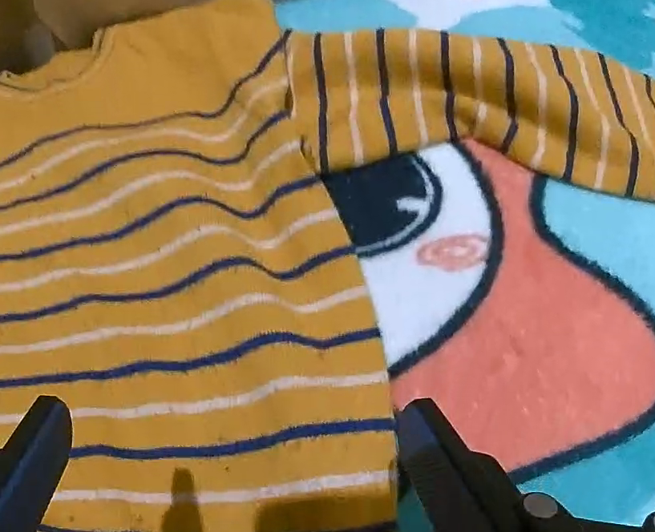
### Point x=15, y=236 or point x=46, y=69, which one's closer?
Point x=15, y=236

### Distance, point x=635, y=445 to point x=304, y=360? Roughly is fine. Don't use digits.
Sixteen centimetres

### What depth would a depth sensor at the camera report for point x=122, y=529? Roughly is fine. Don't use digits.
Seventeen centimetres

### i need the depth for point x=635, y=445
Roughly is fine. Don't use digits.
Nineteen centimetres

